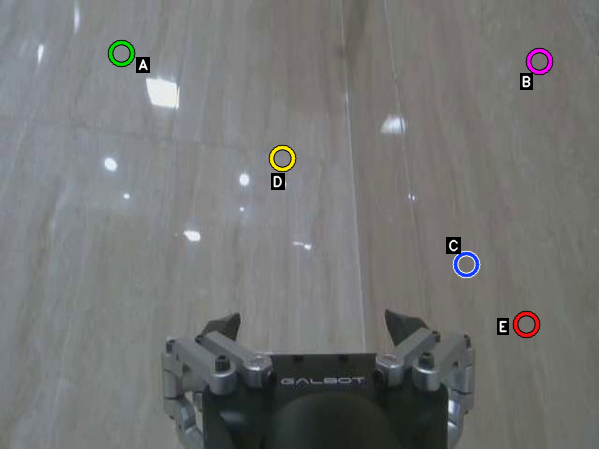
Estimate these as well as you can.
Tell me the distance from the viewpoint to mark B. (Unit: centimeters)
The depth is 32.2 centimeters.
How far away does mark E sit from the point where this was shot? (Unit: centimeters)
Approximately 32.5 centimeters.
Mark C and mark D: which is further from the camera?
I'd go with mark D.
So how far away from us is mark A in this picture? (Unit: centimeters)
Roughly 79.8 centimeters from the viewpoint.
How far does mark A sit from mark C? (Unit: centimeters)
About 89.1 centimeters, straight-line.
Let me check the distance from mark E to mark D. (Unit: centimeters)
About 60.8 centimeters.
